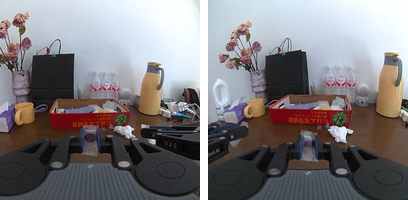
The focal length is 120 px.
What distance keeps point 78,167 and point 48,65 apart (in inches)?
25.25

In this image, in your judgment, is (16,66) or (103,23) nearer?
(16,66)

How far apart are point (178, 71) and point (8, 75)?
1452 millimetres

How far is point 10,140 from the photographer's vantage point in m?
0.303

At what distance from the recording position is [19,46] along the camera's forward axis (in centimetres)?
45.0

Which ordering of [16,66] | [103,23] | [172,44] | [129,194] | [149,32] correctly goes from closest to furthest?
[129,194] → [16,66] → [103,23] → [149,32] → [172,44]

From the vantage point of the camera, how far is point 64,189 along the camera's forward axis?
0.038 metres

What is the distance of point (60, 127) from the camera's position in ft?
1.410

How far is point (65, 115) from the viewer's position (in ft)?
1.378

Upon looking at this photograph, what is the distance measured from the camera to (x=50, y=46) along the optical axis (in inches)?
24.86

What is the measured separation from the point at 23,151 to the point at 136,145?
0.289 feet

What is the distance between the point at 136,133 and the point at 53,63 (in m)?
0.552

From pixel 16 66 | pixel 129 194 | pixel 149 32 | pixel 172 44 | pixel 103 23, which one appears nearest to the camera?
pixel 129 194

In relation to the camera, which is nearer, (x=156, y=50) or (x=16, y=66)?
(x=16, y=66)

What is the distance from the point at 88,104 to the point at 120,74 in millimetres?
322

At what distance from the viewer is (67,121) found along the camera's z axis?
0.428 metres

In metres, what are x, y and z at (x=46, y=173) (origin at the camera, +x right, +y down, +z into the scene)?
(-0.028, 0.039, 0.047)

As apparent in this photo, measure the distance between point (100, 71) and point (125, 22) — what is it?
432mm

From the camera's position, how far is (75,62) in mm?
713

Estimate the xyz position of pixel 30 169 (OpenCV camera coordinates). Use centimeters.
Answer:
(-3.8, 3.8, 4.6)

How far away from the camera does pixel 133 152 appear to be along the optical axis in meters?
0.084

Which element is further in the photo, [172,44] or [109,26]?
[172,44]

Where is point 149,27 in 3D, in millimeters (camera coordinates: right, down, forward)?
(424, -598, 749)
